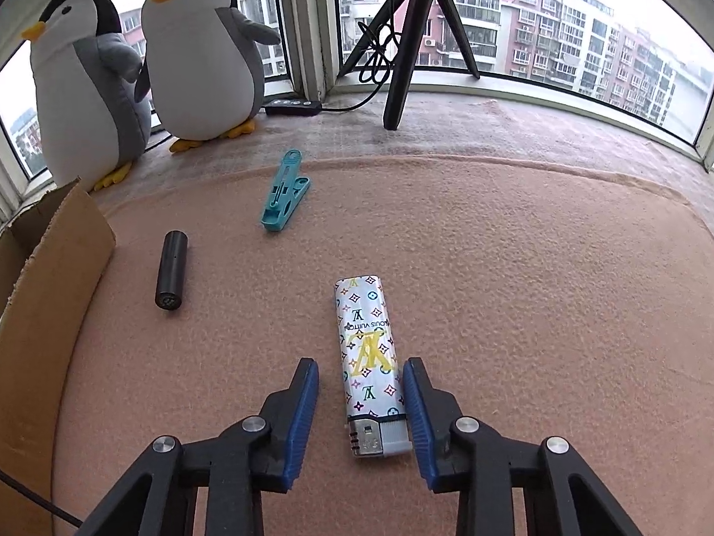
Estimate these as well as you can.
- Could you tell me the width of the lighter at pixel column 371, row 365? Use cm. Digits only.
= 2.3
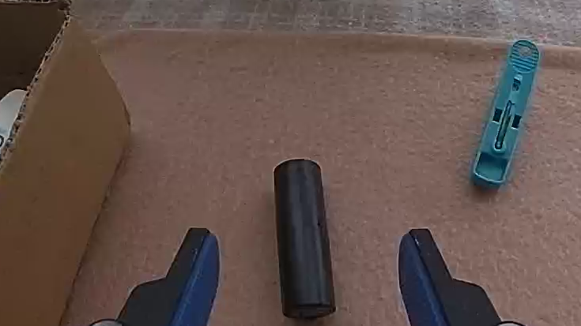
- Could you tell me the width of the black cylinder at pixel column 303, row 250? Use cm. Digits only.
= 1.7
